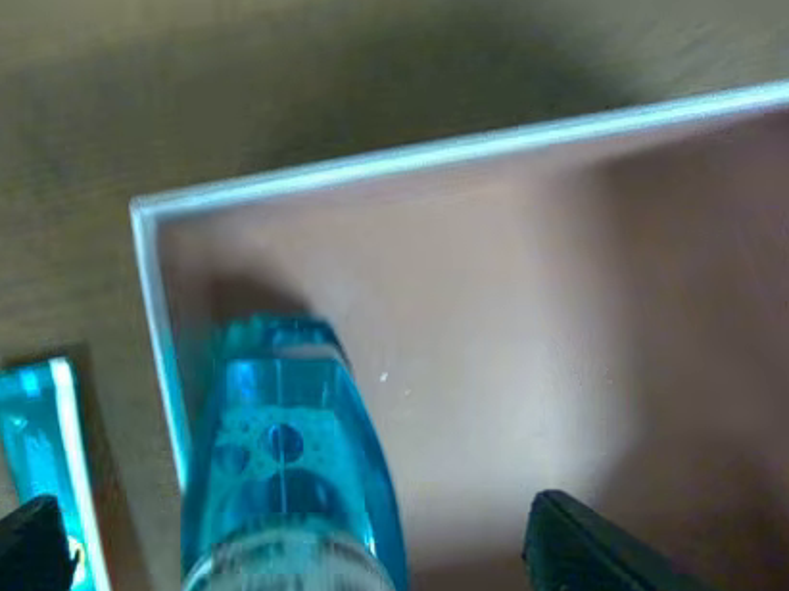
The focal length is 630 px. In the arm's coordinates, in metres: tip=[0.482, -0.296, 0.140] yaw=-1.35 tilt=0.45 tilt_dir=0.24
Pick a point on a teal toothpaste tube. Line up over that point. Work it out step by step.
Teal toothpaste tube: at (39, 463)
Going straight down, the gripper lands at: (305, 393)
Offset right in the image ≈ -0.098 m
Offset up in the image ≈ -0.025 m
Image right, in the arm's axes = (cos(yaw), sin(yaw)) = (cos(-1.35), sin(-1.35)) = (0.219, -0.976)
Image up, in the arm's axes = (-sin(yaw), cos(yaw)) = (0.976, 0.219)
Move = offset right * image right + offset up * image up = -0.098 * (0.219, -0.976) + (-0.025) * (0.976, 0.219) = (-0.046, 0.090) m
New position = tip + move = (0.482, -0.296) + (-0.046, 0.090) = (0.436, -0.206) m
Length of the move = sqrt((-0.046)^2 + 0.090^2) = 0.101 m
Lined up to begin with (within 0.02 m)? 0.101 >= 0.02, so no
